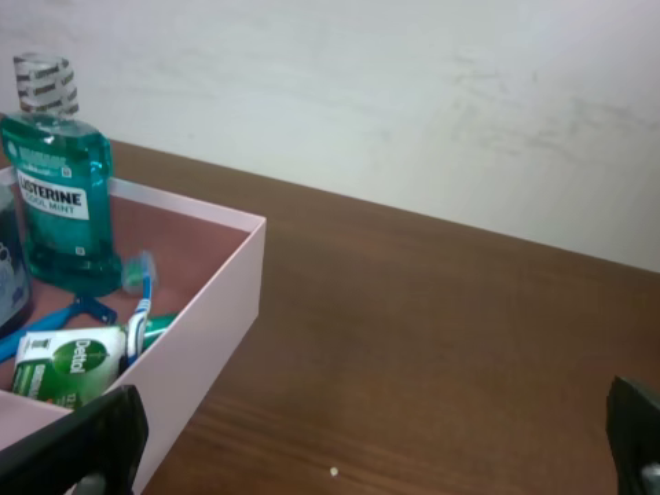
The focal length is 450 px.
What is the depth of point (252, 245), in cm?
31.5
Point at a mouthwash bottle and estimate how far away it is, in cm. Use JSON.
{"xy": [55, 149], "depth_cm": 29.1}
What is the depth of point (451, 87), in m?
0.55
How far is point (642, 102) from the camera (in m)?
0.52
